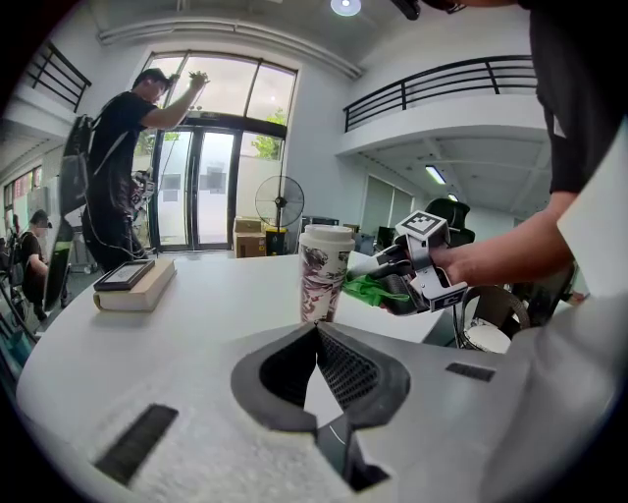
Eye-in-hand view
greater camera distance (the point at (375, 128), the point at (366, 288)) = point at (375, 128)
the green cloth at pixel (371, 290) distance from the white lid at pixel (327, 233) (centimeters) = 12
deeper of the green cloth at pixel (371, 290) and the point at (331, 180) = point at (331, 180)
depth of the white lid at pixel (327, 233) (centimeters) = 20
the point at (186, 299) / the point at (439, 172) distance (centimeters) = 435
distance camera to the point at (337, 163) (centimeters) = 329
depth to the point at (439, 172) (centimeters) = 257
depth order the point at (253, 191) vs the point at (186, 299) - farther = point at (253, 191)
